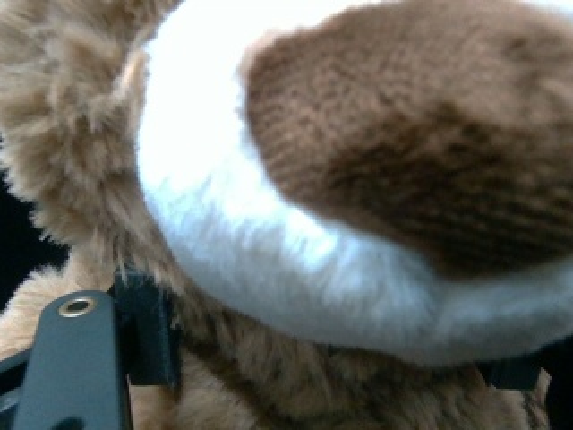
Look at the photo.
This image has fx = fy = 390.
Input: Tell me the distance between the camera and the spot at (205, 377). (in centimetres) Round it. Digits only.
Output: 8
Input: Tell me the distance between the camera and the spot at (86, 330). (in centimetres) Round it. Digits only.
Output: 6
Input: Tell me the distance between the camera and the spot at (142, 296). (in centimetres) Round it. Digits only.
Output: 7
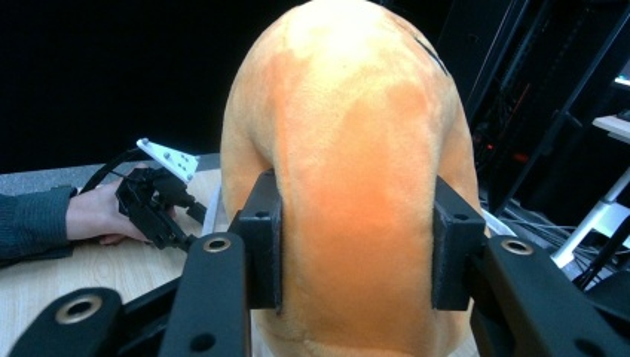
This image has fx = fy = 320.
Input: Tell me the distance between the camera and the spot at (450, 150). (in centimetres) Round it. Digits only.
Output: 11
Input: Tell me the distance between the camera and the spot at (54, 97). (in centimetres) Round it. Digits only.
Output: 105
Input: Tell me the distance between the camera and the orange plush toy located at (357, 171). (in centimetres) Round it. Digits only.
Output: 8
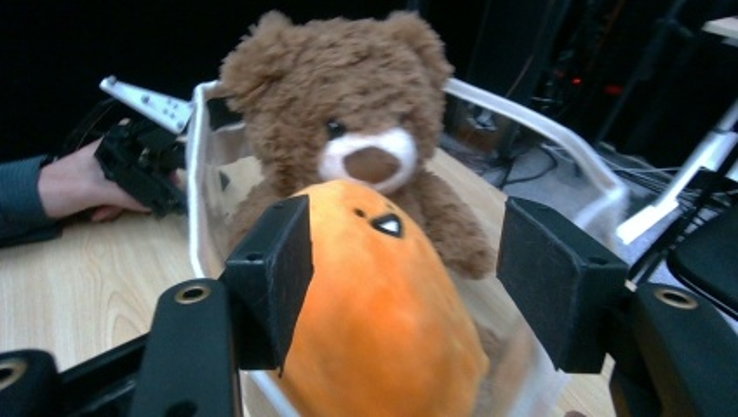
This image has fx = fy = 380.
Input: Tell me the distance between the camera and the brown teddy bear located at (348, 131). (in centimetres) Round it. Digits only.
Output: 22
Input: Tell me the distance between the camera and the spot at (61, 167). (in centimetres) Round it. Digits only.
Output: 36
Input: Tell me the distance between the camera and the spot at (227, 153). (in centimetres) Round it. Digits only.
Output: 26
